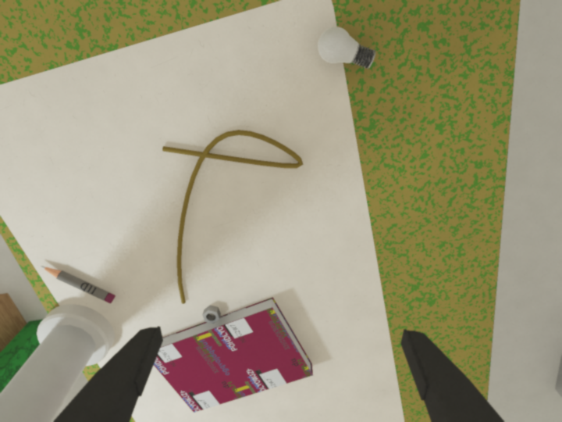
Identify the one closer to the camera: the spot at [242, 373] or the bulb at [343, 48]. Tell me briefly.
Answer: The bulb at [343, 48] is nearer the lens.
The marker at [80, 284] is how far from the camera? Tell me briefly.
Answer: About 43.1 cm.
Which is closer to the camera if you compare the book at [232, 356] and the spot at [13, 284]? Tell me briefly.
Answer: The book at [232, 356] is in front.
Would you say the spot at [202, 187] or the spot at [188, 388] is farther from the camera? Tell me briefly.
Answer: The spot at [188, 388] is deeper.
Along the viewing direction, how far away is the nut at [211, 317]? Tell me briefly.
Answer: About 45.7 cm.
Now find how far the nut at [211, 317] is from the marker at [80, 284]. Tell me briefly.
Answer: Around 16.2 cm, point to point.
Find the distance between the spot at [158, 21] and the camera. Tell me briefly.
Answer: The depth is 31.8 cm.
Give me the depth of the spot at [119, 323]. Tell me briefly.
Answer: I'd say 46.9 cm.
